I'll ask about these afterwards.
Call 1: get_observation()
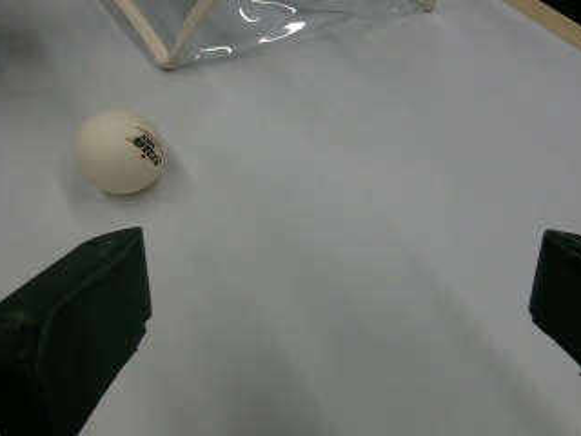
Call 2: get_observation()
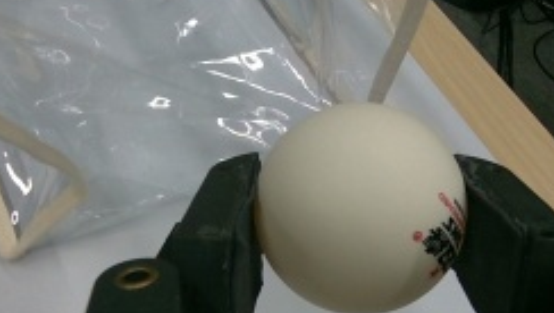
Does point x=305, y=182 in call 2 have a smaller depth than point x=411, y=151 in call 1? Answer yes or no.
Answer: Yes
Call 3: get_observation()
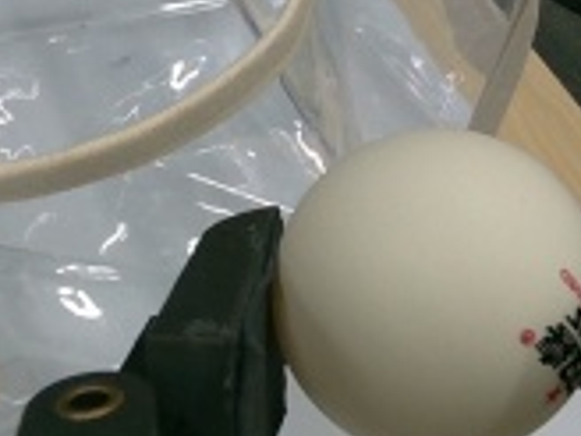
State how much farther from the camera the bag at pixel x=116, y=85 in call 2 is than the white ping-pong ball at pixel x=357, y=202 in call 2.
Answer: Roughly 27.3 cm
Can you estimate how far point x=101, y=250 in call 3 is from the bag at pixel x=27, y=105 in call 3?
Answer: Roughly 9.0 cm
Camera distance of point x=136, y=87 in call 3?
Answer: Roughly 41.0 cm
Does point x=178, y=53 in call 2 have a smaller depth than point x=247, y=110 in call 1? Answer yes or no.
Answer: No
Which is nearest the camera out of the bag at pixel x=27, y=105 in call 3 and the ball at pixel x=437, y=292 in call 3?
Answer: The ball
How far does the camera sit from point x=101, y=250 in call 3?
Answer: Roughly 35.5 cm
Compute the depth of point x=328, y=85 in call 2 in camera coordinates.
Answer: Roughly 38.6 cm
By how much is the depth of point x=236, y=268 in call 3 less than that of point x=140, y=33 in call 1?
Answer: 18.2 cm
